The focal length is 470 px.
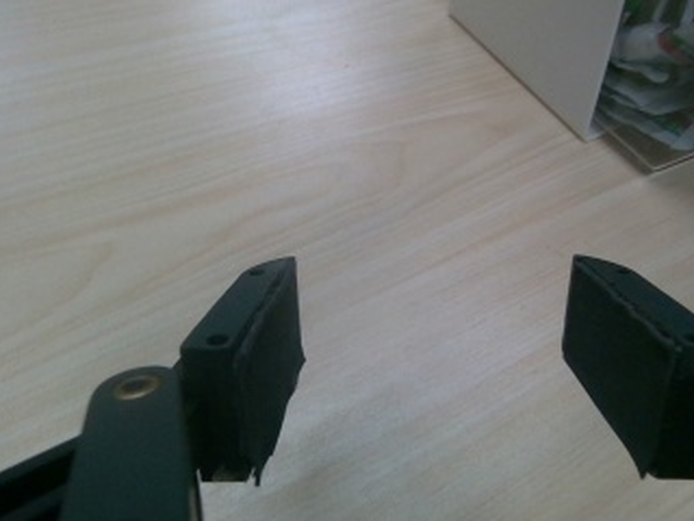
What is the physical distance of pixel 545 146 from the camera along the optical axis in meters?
0.21

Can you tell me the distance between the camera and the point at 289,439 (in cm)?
14.2

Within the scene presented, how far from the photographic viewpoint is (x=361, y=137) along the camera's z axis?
8.51 inches

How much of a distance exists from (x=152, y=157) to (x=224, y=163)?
31 mm

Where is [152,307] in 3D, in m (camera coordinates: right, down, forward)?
(-0.066, 0.016, 0.167)

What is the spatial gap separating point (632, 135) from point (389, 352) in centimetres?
15.8

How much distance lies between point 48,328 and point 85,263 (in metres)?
0.03

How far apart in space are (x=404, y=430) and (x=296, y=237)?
82 millimetres

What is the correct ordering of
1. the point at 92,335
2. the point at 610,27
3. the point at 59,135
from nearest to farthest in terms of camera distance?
1. the point at 92,335
2. the point at 610,27
3. the point at 59,135

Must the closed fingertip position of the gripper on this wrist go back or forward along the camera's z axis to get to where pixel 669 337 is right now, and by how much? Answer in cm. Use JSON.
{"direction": "back", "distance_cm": 4.6}

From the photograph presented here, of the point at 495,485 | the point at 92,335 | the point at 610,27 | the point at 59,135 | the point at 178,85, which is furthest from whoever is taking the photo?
the point at 178,85

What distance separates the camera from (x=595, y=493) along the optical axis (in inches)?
5.18

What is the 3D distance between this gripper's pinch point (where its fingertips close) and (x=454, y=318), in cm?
5.7

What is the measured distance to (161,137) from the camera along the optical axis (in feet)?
0.70

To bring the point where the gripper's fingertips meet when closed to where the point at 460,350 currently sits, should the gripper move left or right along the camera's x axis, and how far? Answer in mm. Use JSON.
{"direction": "right", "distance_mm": 19}

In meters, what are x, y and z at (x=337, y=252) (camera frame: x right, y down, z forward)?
(-0.003, -0.003, 0.180)

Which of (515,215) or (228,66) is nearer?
(515,215)

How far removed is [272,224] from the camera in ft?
0.61

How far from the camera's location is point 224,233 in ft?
0.60

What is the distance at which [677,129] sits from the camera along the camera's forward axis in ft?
0.61

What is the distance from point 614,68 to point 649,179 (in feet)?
0.17

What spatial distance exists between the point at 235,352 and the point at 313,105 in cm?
18.0

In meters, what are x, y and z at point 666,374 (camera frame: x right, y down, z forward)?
(0.047, 0.017, 0.064)

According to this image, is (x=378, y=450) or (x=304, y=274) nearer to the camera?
(x=378, y=450)

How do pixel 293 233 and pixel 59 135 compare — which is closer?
pixel 293 233

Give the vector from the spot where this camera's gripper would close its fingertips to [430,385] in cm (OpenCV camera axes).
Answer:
(0.7, 3.3, 3.8)

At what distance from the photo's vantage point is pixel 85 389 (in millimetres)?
151
